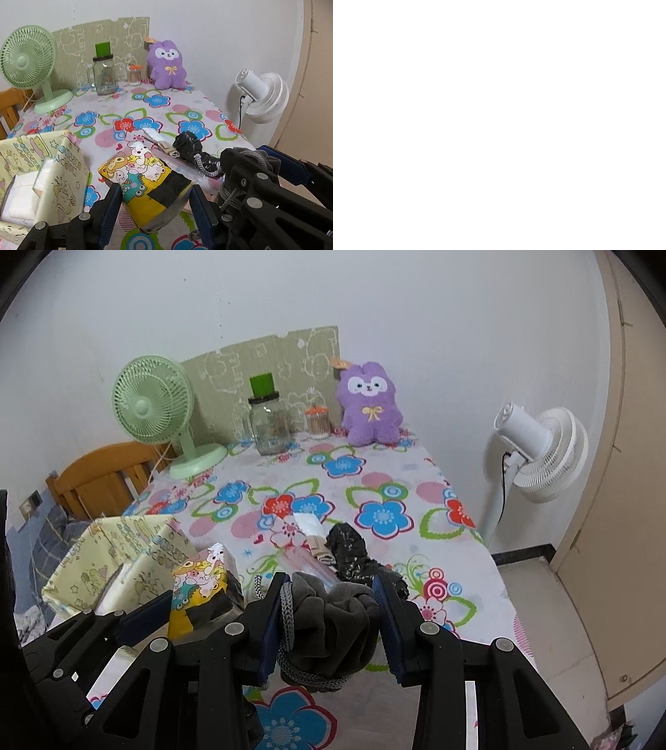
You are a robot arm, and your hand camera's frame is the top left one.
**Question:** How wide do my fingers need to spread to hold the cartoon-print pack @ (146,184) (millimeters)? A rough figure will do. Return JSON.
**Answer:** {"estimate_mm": 46}

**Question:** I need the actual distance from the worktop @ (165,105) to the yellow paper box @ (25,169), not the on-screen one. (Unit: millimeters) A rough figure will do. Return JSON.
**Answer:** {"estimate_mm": 397}

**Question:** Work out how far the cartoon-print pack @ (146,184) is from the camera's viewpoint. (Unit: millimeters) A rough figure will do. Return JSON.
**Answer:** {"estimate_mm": 113}

